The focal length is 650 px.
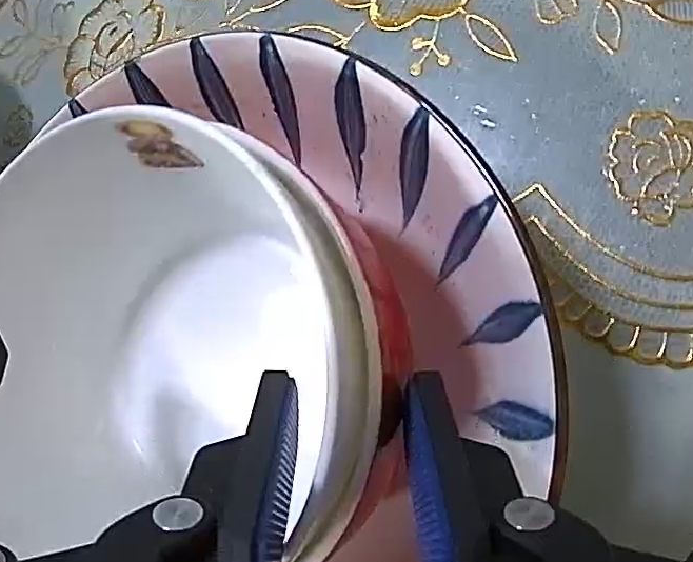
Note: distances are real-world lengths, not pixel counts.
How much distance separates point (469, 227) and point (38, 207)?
0.10m

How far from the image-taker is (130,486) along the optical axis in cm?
16.3

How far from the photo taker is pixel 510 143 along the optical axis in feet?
0.58

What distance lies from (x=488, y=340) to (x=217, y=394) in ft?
0.25

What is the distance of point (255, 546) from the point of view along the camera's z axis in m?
0.08

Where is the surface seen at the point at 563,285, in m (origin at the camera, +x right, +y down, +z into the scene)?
(0.058, 0.002, 0.168)

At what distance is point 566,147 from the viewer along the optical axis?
0.17 m

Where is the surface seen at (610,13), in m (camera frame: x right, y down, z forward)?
(0.079, -0.078, 0.169)

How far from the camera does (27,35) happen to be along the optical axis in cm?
27.0

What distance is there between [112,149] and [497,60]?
0.11m

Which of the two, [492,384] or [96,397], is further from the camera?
[96,397]

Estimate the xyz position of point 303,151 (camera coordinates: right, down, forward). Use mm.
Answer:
(-11, -32, 159)

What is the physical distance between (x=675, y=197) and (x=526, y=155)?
0.144 feet

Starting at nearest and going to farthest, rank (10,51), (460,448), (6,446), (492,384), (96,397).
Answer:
1. (460,448)
2. (492,384)
3. (6,446)
4. (96,397)
5. (10,51)

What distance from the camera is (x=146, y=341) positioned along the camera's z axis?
0.17 m

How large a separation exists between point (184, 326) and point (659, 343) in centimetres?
12.5

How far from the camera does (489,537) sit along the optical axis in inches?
3.19

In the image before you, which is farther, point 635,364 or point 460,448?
point 635,364

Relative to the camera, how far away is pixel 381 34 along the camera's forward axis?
19.7 centimetres

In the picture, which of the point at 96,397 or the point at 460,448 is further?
the point at 96,397

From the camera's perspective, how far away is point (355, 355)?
109mm

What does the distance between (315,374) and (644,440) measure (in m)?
0.09

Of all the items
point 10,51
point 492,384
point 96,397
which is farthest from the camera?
point 10,51
